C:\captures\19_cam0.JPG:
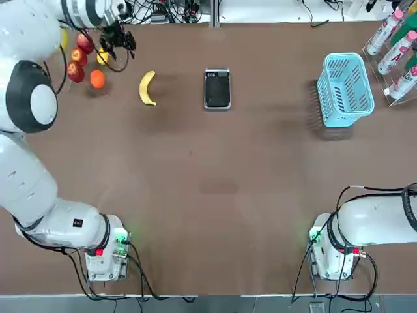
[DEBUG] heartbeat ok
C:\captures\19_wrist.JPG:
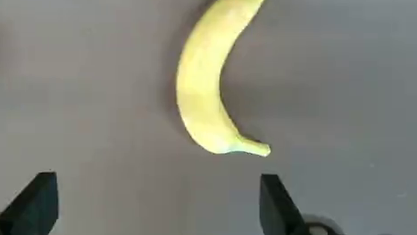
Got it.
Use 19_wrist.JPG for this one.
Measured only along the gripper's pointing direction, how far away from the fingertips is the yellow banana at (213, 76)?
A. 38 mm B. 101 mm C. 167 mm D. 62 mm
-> C
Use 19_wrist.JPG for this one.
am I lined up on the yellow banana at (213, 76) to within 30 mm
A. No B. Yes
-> A
